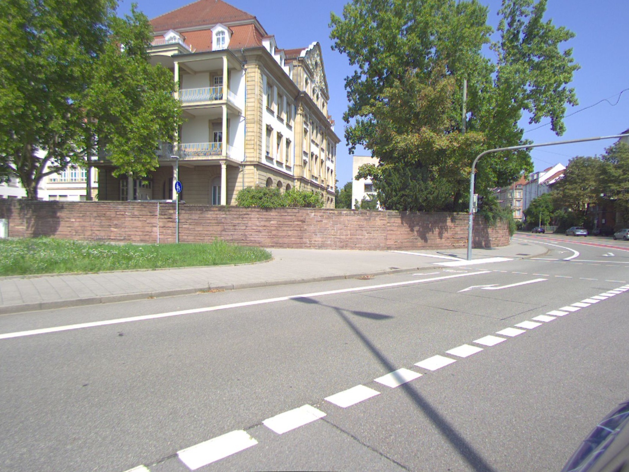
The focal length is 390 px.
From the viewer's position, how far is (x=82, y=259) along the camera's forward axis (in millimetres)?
10248

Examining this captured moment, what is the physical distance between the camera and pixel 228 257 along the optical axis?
1331cm

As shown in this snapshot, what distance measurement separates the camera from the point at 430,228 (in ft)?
81.1

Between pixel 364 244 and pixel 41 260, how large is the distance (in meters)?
16.4

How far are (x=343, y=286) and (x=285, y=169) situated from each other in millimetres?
32346

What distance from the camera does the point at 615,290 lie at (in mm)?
9917

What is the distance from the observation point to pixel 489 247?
2729 cm

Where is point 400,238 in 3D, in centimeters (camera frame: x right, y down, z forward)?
(513, 13, 2364)

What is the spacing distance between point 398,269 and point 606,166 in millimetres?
70659

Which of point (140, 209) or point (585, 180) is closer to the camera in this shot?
point (140, 209)

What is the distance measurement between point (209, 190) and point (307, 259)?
843 inches

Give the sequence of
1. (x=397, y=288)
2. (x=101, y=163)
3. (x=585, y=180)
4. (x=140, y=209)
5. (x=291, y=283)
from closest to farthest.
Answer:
1. (x=397, y=288)
2. (x=291, y=283)
3. (x=140, y=209)
4. (x=101, y=163)
5. (x=585, y=180)

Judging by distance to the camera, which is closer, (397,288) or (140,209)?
(397,288)

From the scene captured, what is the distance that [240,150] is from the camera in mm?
33469

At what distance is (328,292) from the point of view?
357 inches

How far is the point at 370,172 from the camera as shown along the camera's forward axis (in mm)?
25709

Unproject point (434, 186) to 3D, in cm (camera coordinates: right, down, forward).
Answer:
(698, -280, 2315)

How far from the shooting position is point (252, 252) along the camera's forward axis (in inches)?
565

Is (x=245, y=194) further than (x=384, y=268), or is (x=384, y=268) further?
(x=245, y=194)

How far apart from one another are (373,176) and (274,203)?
24.0ft

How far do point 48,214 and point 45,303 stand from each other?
19133 mm

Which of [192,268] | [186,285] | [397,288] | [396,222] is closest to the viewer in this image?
[186,285]

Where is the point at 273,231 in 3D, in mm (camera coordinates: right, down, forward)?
(-2251, -266, 21370)
